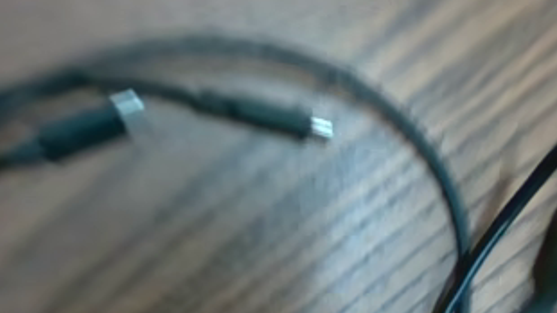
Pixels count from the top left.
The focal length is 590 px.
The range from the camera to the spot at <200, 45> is 7.5in.
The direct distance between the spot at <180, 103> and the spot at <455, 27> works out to 3.6in.
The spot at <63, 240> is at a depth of 7.1in.
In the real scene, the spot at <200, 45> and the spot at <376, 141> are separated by 2.4in, point to point.
